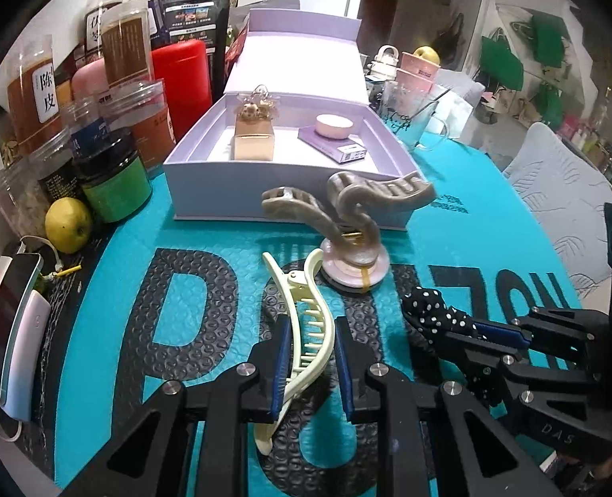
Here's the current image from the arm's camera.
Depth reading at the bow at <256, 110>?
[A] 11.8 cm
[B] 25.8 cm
B
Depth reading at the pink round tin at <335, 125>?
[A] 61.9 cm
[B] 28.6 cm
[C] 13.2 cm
B
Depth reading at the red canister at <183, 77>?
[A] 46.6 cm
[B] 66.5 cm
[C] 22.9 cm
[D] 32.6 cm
C
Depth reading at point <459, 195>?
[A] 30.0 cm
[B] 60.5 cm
A
